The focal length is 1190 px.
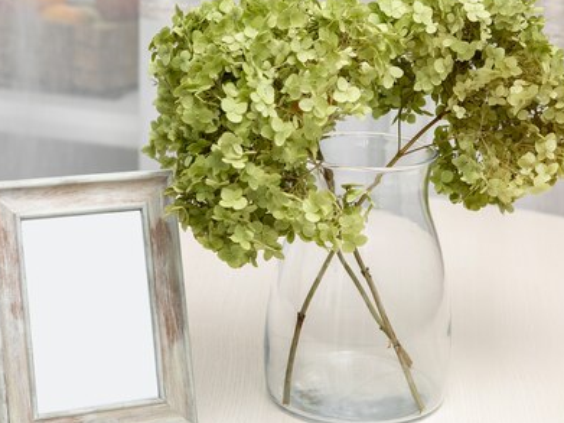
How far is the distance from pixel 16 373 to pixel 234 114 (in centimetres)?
25

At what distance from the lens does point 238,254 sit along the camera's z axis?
80cm

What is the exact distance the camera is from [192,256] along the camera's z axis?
126 centimetres

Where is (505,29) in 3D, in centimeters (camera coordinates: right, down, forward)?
(16, -13, 86)

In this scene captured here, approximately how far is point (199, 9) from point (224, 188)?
138mm

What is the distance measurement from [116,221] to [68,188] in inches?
1.7

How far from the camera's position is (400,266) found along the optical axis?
2.94 feet

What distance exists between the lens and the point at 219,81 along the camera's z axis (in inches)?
31.2

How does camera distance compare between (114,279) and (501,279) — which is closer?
(114,279)

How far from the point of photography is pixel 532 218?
1418 mm

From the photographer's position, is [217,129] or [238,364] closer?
[217,129]

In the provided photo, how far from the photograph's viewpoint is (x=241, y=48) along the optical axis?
0.78 meters

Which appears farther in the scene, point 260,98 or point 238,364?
point 238,364

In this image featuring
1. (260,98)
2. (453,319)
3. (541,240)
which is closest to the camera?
(260,98)

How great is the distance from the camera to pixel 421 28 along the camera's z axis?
0.83 m

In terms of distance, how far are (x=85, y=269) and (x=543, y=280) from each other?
0.54 meters

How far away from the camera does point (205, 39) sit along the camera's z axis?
0.81 m

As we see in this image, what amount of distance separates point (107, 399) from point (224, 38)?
277mm

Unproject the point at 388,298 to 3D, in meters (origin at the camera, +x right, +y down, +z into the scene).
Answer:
(0.08, 0.07, 0.90)

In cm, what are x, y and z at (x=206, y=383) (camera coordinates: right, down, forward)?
(-6, 14, 97)

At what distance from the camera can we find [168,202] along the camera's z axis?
0.90 metres

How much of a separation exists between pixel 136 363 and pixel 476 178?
0.93 ft

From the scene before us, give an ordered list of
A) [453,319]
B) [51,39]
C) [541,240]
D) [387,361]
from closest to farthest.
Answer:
[387,361]
[453,319]
[541,240]
[51,39]
